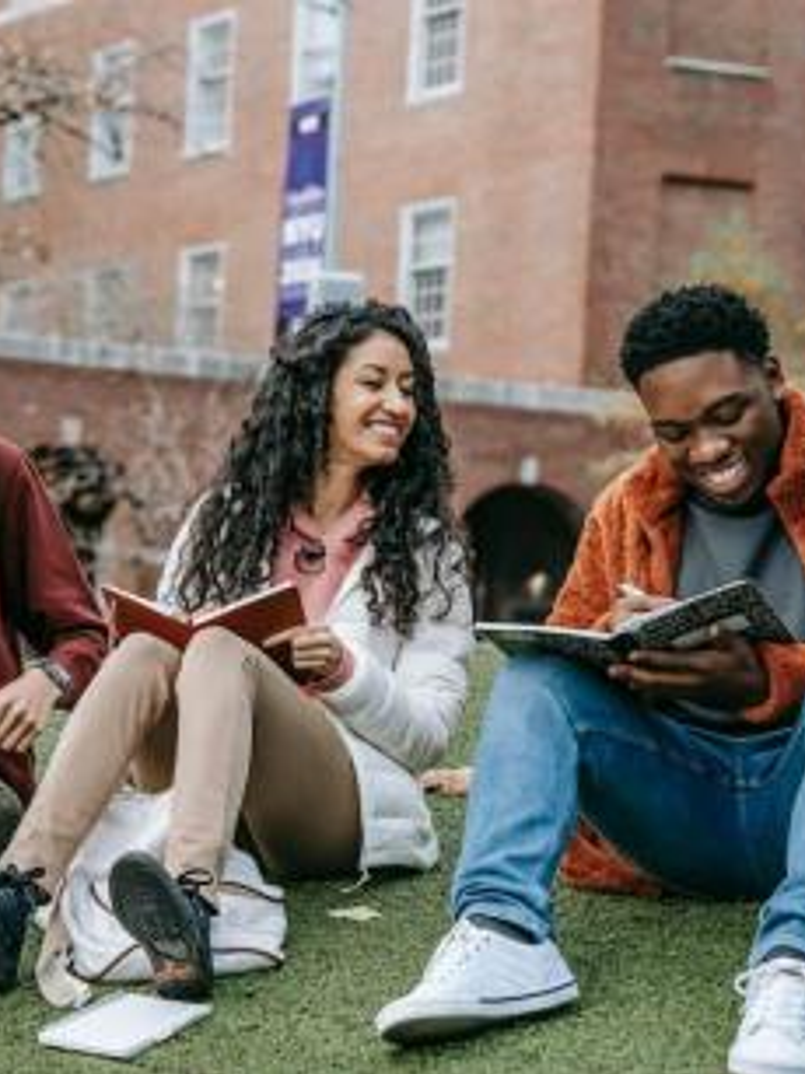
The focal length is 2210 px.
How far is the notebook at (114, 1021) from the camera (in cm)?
403.1
